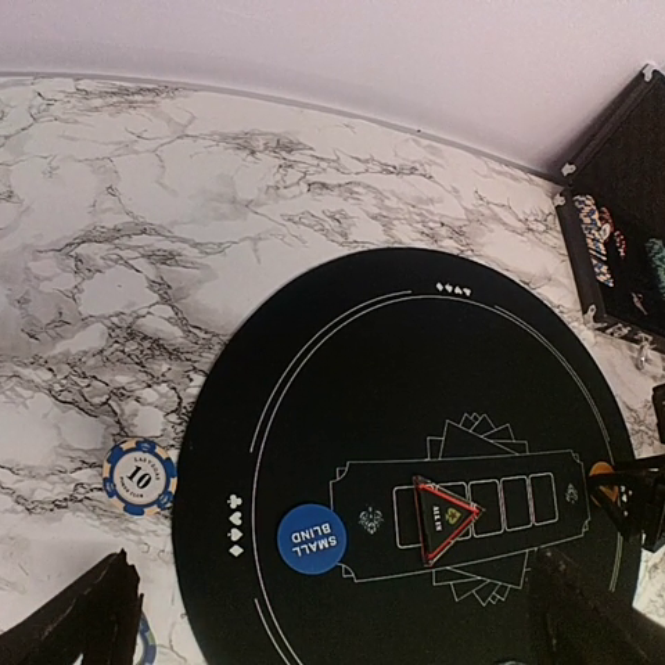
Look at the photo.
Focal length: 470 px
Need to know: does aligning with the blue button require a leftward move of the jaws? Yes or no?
yes

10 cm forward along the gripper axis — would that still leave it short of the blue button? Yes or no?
yes

